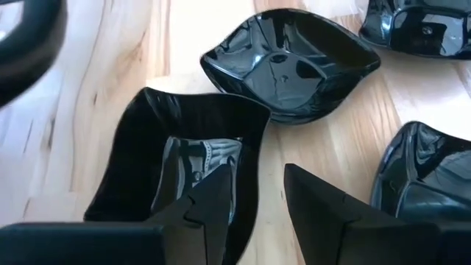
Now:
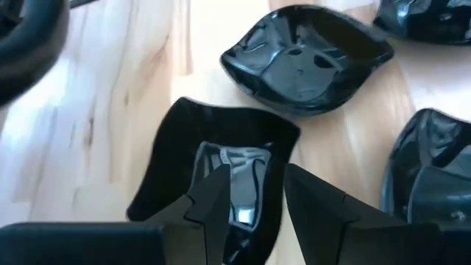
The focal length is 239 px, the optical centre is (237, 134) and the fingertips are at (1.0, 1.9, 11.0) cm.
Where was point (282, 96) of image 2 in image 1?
[265, 102]
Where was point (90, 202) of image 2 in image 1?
[45, 213]
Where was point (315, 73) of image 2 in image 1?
[299, 81]
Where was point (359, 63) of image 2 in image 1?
[347, 71]
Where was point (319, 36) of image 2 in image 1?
[305, 41]
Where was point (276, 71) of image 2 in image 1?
[259, 76]
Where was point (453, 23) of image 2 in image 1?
[436, 38]
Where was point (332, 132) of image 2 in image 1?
[316, 142]
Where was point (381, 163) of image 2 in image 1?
[368, 176]
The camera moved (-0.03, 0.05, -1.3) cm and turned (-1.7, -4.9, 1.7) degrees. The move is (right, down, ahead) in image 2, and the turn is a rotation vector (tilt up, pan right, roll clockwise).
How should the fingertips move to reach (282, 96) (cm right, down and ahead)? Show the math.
In image 1: (265, 102)
Lens distortion: small
Corrected for the turn = (265, 102) rotated by (1.7, 4.9, -1.7) degrees = (285, 93)
Parallax in x = 285 - 282 = 3 px, too small to triangulate
Depth: about 17.3 cm
Right of the camera = (x - centre x) * depth / focal length = (282 - 237) * 17.3 / 239 = 3.3 cm
Down from the camera = (y - centre y) * depth / focal length = (96 - 134) * 17.3 / 239 = -2.8 cm
From the fingertips = (right, down, depth) - fingertips = (3.3, -2.8, 17.3) - (1.0, 1.9, 11.0) = (2.3, -4.7, 6.3) cm
Would closing now pinch that exact spot? no
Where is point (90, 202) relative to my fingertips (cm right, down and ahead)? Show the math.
In image 1: (45, 213)
Lens distortion: small, but the parallax is too slight for a reliable depth
Depth: about 19.3 cm
Right of the camera = (x - centre x) * depth / focal length = (90 - 237) * 19.3 / 239 = -11.9 cm
Down from the camera = (y - centre y) * depth / focal length = (202 - 134) * 19.3 / 239 = 5.5 cm
From the fingertips = (right, down, depth) - fingertips = (-11.9, 5.5, 19.3) - (1.0, 1.9, 11.0) = (-12.9, 3.6, 8.3) cm
Would closing now pinch that exact spot? no
